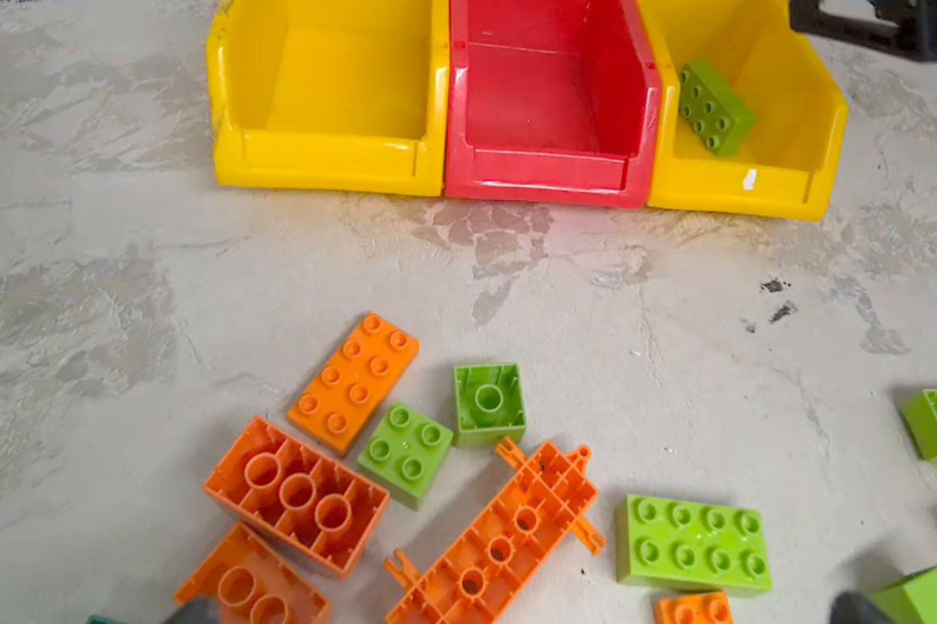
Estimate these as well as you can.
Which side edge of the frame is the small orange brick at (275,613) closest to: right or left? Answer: left
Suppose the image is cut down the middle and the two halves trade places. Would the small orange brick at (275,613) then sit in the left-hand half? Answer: no
